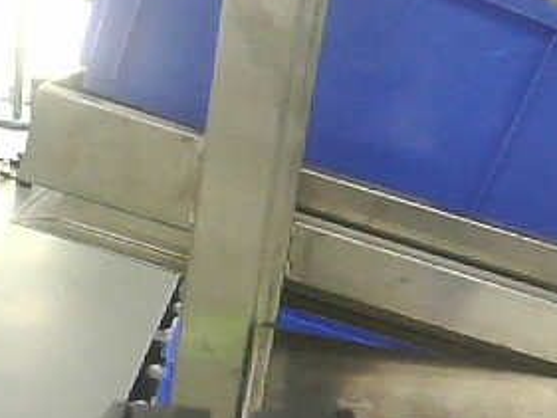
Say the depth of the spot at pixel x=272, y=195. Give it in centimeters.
62.2 centimeters, roughly.
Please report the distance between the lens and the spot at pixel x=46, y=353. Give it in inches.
Estimated at 82.7 inches.
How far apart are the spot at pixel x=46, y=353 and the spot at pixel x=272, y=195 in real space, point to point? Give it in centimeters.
I'd say 159.5 centimeters.
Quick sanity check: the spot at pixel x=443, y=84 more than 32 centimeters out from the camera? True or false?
True.
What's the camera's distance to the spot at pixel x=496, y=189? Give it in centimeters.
That's 75.2 centimeters.
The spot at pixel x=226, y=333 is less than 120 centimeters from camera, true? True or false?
True.
